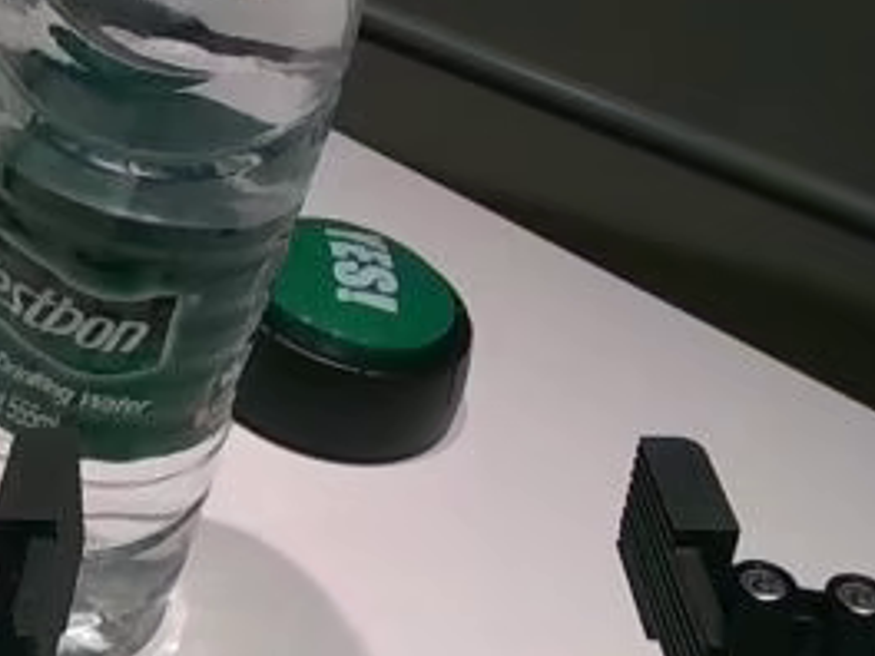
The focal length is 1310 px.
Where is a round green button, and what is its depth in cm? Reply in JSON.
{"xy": [362, 293], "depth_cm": 37.6}
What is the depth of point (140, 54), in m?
0.201
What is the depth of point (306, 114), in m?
0.219
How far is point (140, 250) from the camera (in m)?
0.219
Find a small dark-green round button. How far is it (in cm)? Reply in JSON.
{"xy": [352, 376], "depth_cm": 36.4}
